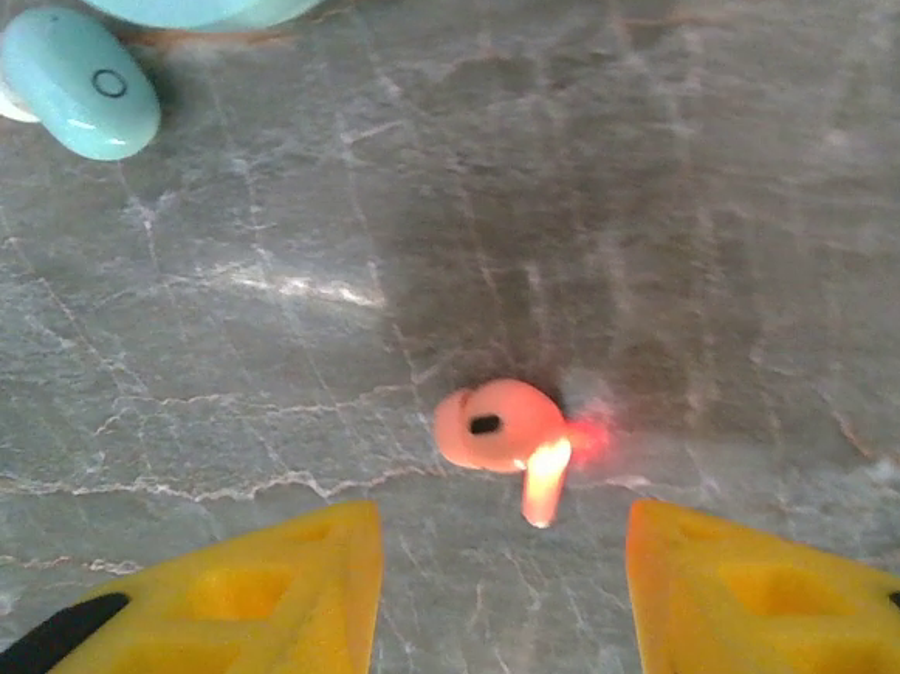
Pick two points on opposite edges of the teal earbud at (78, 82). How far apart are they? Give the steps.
True size ≈ 1.6 cm
Edges: (46, 127), (112, 37)
Size in the image = sqrt((112 - 46)^2 + (127 - 37)^2) = 112 px
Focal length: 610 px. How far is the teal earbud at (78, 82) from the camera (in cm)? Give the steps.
Depth = focal length * true size / size in the image = 610 * 1.6 / 112 = 8.7 cm
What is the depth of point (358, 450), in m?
0.118
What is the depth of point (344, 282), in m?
0.104
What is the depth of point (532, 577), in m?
0.125
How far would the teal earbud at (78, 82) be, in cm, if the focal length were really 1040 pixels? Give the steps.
Depth = focal length * true size / size in the image = 1040 * 1.6 / 112 = 14.9 cm
